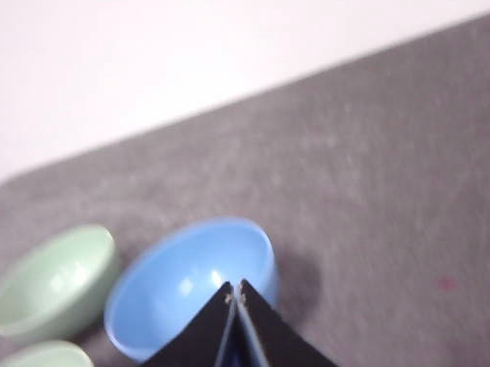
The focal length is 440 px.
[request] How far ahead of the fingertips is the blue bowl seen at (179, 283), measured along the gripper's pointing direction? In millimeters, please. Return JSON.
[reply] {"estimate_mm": 217}
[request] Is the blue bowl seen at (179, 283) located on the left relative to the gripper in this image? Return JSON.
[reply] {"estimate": true}
